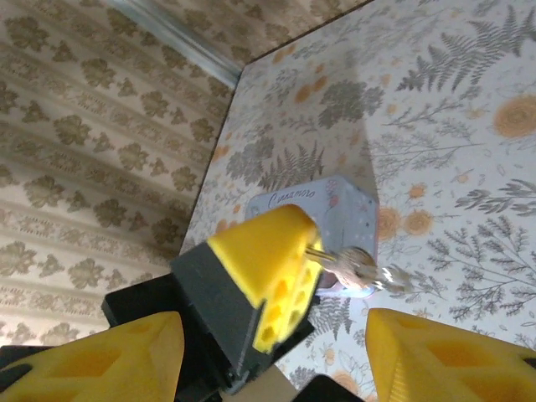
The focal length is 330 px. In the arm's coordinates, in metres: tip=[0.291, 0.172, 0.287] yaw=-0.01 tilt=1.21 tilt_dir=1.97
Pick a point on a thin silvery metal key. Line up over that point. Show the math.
Thin silvery metal key: at (356, 270)
Where the gripper would land: (531, 379)
Offset right in the image ~ 0.006 m, after correcting for the viewing angle (in raw pixels, the point is left of the landing spot)
Offset up in the image ~ 0.025 m
Image right, in the arm's axes = (cos(yaw), sin(yaw)) = (cos(-0.01), sin(-0.01)) = (1.000, -0.010)
Image up, in the arm's axes = (-sin(yaw), cos(yaw)) = (0.010, 1.000)
Move = offset right * image right + offset up * image up = 0.006 * (1.000, -0.010) + 0.025 * (0.010, 1.000) = (0.006, 0.025) m
Target = tip + move = (0.291, 0.172) + (0.006, 0.025) = (0.297, 0.197) m
Length of the move = sqrt(0.006**2 + 0.025**2) = 0.026 m
Already lined up (within 0.02 m)? 0.026 >= 0.02, so no
